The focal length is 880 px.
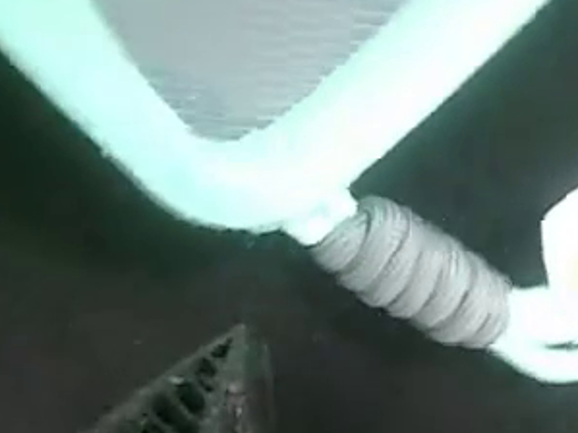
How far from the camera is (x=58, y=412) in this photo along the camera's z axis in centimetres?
15.0

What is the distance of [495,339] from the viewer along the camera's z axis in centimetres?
17.0

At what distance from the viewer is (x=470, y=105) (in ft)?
0.54

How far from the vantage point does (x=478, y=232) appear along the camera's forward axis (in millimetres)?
172

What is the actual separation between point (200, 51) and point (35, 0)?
0.130ft

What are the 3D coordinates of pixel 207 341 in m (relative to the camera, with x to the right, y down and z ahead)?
(-0.014, 0.022, 0.157)

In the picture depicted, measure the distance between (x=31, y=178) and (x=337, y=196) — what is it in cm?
4.9

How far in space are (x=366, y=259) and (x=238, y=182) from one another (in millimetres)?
33

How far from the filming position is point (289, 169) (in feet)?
0.45

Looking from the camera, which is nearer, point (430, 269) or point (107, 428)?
point (107, 428)

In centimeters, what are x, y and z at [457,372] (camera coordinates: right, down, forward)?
(3.5, 3.2, 17.8)

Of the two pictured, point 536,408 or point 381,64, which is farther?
point 536,408

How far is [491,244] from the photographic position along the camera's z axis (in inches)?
6.83

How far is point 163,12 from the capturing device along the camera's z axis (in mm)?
141

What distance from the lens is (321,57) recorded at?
5.95 inches

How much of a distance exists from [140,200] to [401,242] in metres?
0.05

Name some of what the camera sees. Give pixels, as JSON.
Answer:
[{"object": "pull cord", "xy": [408, 277]}]

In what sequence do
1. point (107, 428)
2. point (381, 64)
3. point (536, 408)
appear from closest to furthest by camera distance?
1. point (107, 428)
2. point (381, 64)
3. point (536, 408)
